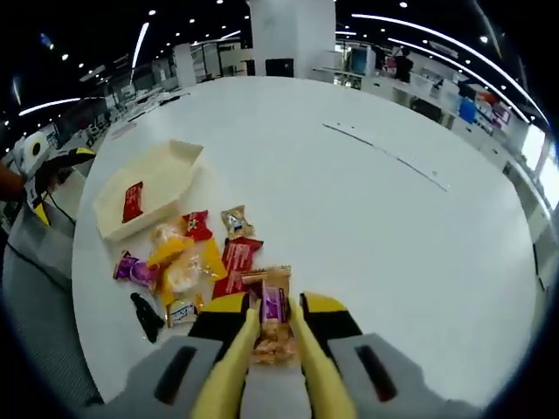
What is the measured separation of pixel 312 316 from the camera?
3.02 inches

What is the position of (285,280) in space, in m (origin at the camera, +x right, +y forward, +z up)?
(0.007, 0.136, -0.051)

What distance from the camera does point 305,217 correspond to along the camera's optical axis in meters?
0.197

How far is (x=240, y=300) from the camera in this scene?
93mm

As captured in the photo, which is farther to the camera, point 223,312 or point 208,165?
point 208,165

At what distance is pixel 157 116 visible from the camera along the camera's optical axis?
61.4 cm

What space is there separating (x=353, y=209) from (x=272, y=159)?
0.146 metres

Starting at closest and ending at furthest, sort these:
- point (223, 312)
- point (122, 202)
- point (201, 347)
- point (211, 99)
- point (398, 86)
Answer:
point (201, 347), point (223, 312), point (122, 202), point (211, 99), point (398, 86)

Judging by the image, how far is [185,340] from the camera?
5.4 cm

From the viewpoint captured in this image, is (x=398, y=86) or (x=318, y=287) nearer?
(x=318, y=287)

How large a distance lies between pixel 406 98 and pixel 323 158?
2712mm

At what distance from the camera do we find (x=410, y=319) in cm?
11.2

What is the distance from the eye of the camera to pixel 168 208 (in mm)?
191

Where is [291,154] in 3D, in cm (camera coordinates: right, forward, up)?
(2.5, 28.4, 9.7)

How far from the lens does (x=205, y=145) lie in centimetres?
33.1

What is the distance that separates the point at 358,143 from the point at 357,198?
16.0cm

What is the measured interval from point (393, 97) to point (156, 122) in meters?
2.292
